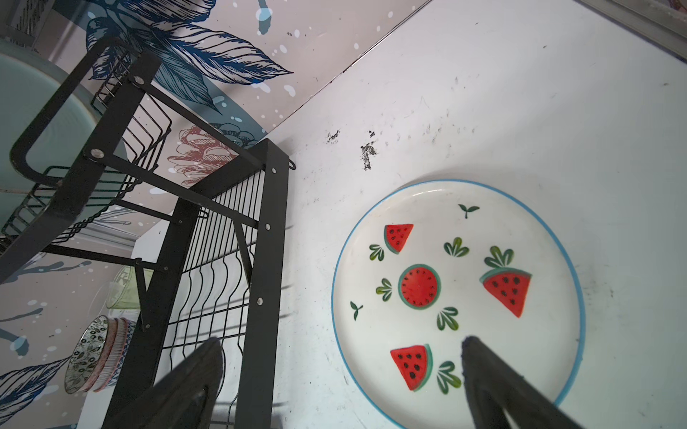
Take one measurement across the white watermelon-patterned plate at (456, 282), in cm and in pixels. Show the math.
Real size: about 20.6 cm
Opposite edges: (336, 337), (573, 268)
Size in pixels = sqrt((573 - 336)^2 + (337 - 268)^2) = 247 px
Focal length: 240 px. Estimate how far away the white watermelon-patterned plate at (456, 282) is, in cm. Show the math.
Distance = focal length * real size / size in pixels = 240 * 20.6 / 247 = 20.0 cm
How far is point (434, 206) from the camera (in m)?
0.261
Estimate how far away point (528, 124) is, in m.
0.253
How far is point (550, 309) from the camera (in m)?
0.175
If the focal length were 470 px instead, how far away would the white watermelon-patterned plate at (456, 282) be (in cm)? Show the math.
Distance = focal length * real size / size in pixels = 470 * 20.6 / 247 = 39.2 cm
